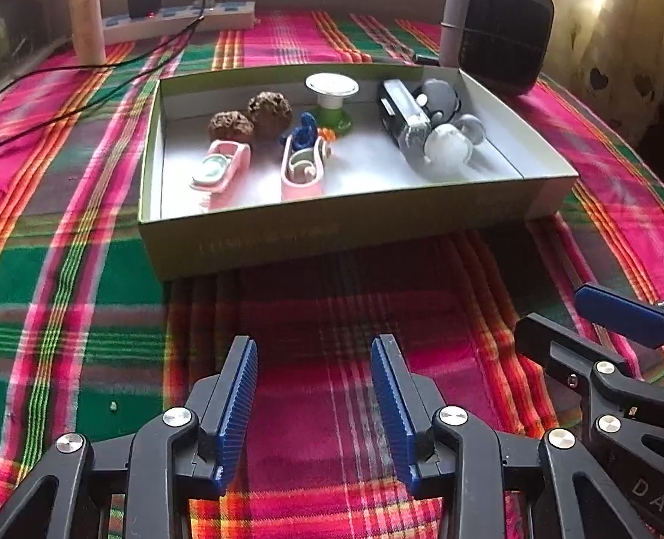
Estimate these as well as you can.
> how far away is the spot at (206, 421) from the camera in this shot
7.7 cm.
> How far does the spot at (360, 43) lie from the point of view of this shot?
38.6 cm.
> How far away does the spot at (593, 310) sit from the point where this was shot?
14.8 cm.
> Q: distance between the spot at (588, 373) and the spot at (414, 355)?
7.0 cm.
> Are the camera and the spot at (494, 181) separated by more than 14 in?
No.
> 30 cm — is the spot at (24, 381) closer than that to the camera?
Yes.
